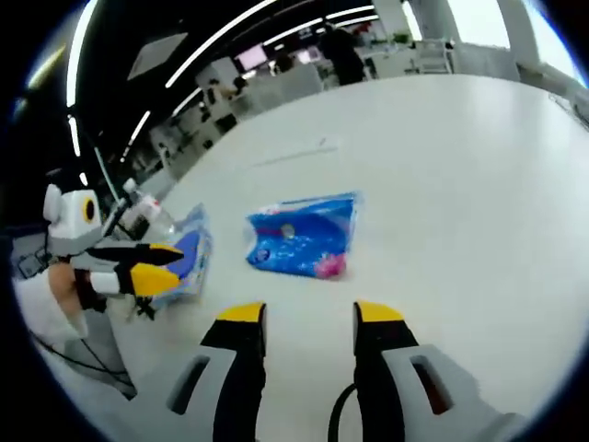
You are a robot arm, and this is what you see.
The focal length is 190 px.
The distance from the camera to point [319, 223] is 21 centimeters.
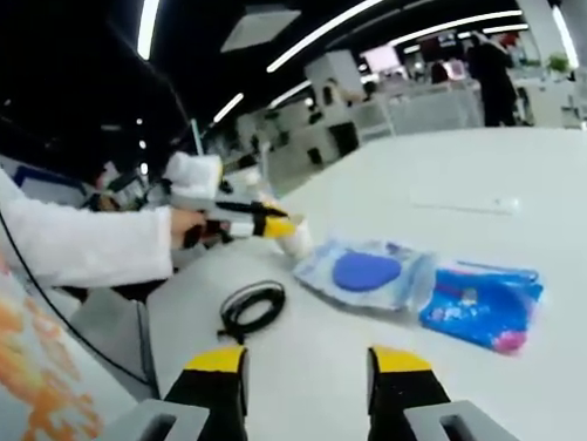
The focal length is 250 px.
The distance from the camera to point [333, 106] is 323 centimeters.
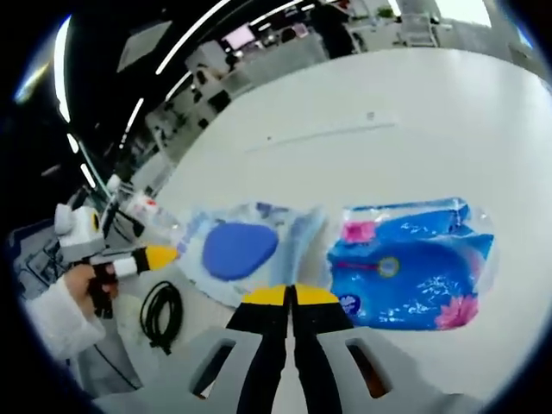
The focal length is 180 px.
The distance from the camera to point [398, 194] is 16 centimeters.
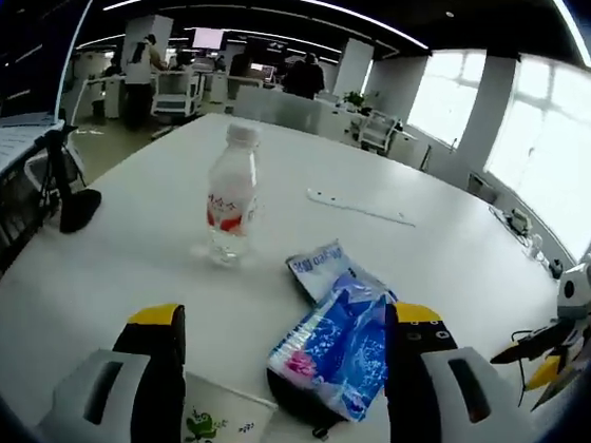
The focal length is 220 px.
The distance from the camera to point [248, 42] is 243 centimeters.
